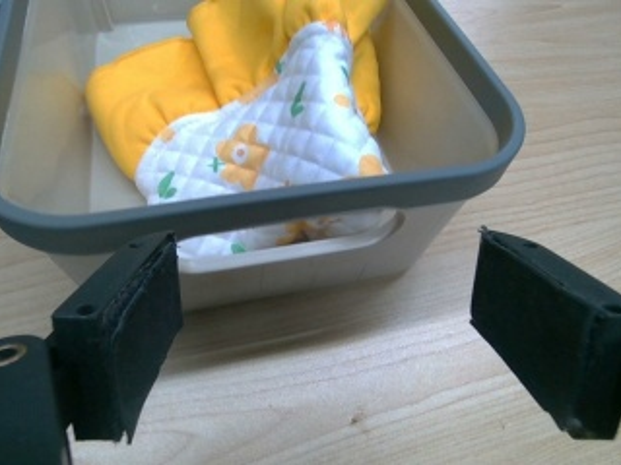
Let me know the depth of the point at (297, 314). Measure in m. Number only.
0.204
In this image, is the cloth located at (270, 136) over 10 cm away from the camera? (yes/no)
Yes.
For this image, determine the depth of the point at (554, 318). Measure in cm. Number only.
7.8
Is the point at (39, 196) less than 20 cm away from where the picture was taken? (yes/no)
Yes.
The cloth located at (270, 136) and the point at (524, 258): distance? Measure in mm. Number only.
129
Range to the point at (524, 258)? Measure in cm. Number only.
8.6
